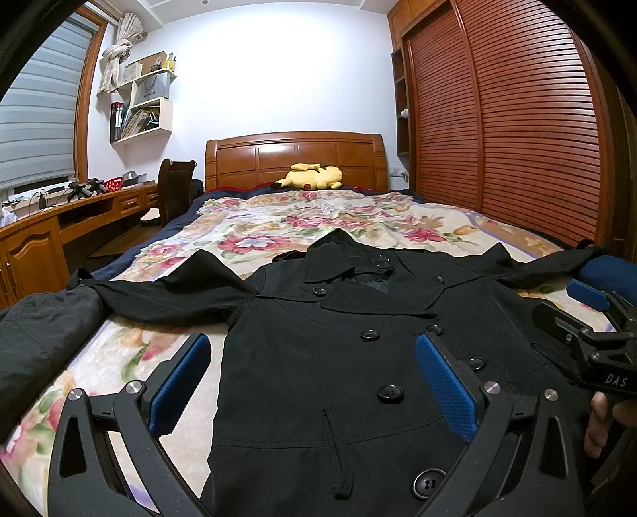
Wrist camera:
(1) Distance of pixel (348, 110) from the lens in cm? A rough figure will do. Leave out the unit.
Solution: 164
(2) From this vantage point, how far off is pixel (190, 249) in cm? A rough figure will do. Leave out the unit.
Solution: 63
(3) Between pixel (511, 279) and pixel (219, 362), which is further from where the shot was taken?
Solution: pixel (511, 279)
